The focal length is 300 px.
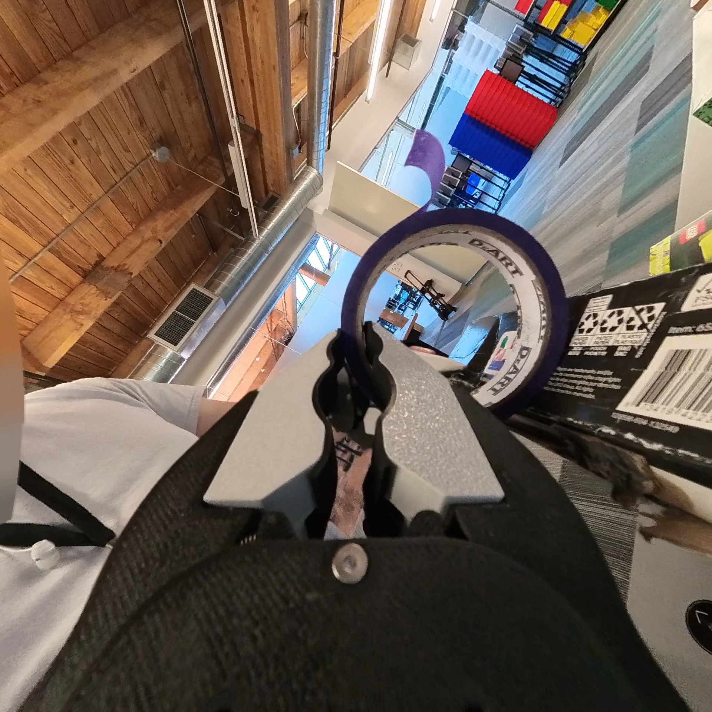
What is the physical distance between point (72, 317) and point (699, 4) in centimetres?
377.2

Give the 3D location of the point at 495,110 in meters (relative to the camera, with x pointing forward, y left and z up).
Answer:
(4.715, -2.210, 3.878)

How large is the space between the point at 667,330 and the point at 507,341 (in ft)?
0.243

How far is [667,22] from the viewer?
2.561 m

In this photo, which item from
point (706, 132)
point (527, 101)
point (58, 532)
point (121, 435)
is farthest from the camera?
point (527, 101)

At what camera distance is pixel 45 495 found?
0.849ft

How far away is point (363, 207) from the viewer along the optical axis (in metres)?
4.204

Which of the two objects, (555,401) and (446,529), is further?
(555,401)

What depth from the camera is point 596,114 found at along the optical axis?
3.080 metres

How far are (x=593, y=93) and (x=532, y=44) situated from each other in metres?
2.228

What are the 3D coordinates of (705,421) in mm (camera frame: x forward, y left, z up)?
(66, -77, -14)

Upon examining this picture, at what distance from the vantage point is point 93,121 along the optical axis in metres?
2.153

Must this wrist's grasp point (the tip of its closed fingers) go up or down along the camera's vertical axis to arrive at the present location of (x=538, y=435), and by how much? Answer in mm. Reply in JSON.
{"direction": "down", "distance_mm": 46}

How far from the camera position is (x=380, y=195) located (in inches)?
155.31

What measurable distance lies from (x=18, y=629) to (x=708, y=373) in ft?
1.321

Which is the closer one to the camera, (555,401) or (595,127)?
(555,401)

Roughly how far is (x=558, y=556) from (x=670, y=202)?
2.221 meters

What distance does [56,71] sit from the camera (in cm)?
181.1

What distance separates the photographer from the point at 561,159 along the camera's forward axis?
11.018 ft

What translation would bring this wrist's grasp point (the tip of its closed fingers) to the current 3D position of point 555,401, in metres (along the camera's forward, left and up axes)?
(-0.043, -0.075, -0.030)

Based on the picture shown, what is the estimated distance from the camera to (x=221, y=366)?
3840mm

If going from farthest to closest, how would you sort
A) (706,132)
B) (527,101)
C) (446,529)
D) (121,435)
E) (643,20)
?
(527,101) > (643,20) > (706,132) > (121,435) > (446,529)

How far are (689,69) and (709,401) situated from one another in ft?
10.845

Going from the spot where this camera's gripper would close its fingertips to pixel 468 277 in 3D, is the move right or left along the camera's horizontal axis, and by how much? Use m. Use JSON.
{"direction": "right", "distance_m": 1.636}

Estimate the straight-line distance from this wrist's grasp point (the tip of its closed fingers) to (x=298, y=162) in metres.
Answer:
5.804

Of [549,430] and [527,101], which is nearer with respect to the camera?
[549,430]

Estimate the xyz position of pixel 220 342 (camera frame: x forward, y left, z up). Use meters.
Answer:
(3.820, 1.729, 0.178)
